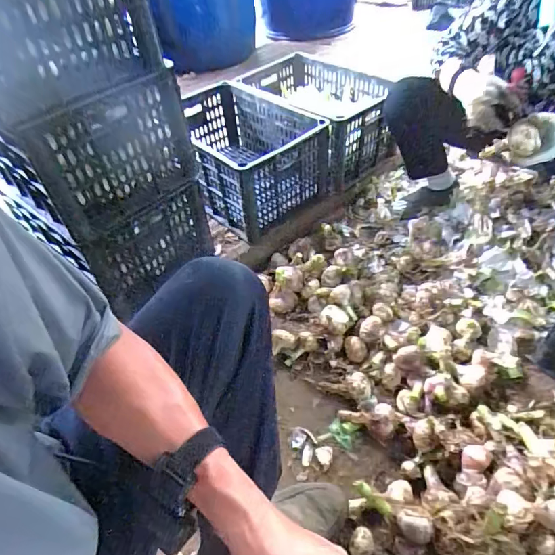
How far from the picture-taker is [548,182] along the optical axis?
1.202 m

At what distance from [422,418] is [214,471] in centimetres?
54.6

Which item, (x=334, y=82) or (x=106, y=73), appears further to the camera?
(x=334, y=82)

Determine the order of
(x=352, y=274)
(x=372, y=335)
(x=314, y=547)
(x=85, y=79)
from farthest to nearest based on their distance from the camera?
(x=352, y=274) → (x=372, y=335) → (x=85, y=79) → (x=314, y=547)

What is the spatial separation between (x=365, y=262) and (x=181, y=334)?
66.9 cm

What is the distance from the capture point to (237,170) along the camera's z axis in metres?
0.949

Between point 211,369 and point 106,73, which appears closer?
point 211,369

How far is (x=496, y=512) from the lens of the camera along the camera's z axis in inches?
20.59

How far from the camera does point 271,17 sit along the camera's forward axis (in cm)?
234.2

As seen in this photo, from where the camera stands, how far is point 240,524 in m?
0.317

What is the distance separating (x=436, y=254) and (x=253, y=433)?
74.2 centimetres

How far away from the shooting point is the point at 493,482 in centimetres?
60.5

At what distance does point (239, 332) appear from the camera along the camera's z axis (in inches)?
20.80

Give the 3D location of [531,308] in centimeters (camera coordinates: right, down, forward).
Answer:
(58.7, 7.3, 93.9)

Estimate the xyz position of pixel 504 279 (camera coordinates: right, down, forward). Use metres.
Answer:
(0.554, 0.006, 0.992)

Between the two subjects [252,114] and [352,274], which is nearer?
[352,274]

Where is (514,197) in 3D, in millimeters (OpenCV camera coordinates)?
(659, -223, 1129)

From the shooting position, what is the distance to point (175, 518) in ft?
1.190

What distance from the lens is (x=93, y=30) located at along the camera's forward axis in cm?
59.7

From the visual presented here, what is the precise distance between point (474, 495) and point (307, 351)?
1.406 feet

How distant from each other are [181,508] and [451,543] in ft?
1.392

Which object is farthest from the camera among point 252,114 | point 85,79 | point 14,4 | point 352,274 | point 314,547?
point 252,114

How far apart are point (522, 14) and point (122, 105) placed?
851mm
